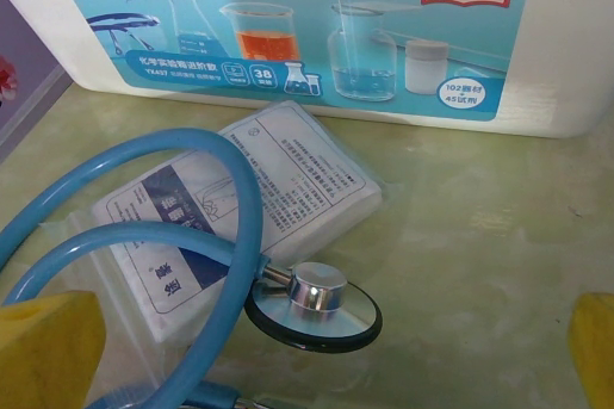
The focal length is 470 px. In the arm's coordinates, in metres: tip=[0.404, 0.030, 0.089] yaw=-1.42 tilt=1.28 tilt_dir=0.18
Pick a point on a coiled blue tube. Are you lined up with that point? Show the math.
Coiled blue tube: pixel (160, 406)
Spot straight below the gripper: (352, 397)
Error right in the picture: about -0.054 m
Error up in the picture: about -0.008 m
Picture right, in the arm's axes = (cos(yaw), sin(yaw)) = (cos(-1.42), sin(-1.42)) = (0.150, -0.989)
Picture up, in the arm's axes = (-sin(yaw), cos(yaw)) = (0.989, 0.150)
Move = error right * picture right + error up * picture up = -0.054 * (0.150, -0.989) + (-0.008) * (0.989, 0.150) = (-0.016, 0.052) m
New position = tip + move = (0.404, 0.030) + (-0.016, 0.052) = (0.388, 0.082) m
Length of the move = sqrt((-0.016)^2 + 0.052^2) = 0.054 m
Lined up (within 0.02 m)? 0.054 >= 0.02, so no
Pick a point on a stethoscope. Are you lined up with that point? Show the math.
Stethoscope: pixel (307, 307)
Spot straight below the gripper: (352, 397)
Error right in the picture: about -0.013 m
Error up in the picture: about 0.020 m
Picture right, in the arm's axes = (cos(yaw), sin(yaw)) = (cos(-1.42), sin(-1.42)) = (0.150, -0.989)
Picture up, in the arm's axes = (-sin(yaw), cos(yaw)) = (0.989, 0.150)
Move = error right * picture right + error up * picture up = -0.013 * (0.150, -0.989) + 0.020 * (0.989, 0.150) = (0.018, 0.016) m
New position = tip + move = (0.404, 0.030) + (0.018, 0.016) = (0.422, 0.046) m
Length of the move = sqrt(0.018^2 + 0.016^2) = 0.024 m
Lined up (within 0.02 m)? 0.024 >= 0.02, so no
